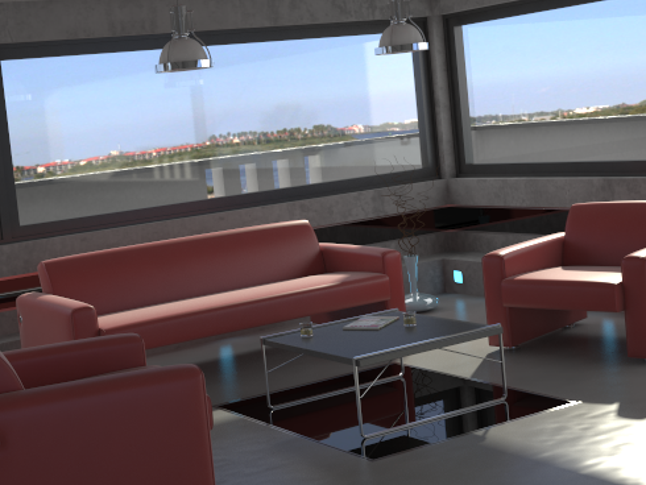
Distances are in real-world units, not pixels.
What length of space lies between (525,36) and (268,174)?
247 centimetres

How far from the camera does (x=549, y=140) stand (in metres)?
10.0

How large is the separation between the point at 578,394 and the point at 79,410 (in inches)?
121

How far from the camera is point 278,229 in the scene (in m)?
8.98

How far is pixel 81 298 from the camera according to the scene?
797 cm

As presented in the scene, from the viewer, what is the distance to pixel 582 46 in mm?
9599

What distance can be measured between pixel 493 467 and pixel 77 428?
1969 mm

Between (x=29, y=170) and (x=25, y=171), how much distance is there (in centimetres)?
3

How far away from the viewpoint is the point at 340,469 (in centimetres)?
572

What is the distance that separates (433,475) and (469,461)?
9.7 inches

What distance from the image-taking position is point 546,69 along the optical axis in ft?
32.6

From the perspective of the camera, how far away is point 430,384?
7.27 meters

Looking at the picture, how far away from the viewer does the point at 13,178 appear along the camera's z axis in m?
8.65

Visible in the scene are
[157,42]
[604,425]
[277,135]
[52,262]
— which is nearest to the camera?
[604,425]

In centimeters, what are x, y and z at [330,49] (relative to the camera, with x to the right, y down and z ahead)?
(6, -170, 1029)

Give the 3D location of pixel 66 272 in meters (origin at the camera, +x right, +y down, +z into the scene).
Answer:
(-1.77, 0.21, 7.98)

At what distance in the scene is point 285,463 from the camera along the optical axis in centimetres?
589

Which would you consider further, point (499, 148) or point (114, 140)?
point (499, 148)

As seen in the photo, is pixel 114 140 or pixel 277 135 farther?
pixel 277 135

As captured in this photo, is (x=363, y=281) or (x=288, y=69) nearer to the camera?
(x=363, y=281)

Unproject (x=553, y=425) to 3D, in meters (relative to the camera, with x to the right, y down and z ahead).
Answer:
(1.18, 0.94, 6.20)

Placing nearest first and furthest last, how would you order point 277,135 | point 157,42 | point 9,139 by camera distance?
point 9,139 → point 157,42 → point 277,135

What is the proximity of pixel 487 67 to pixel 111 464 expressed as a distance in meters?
6.52
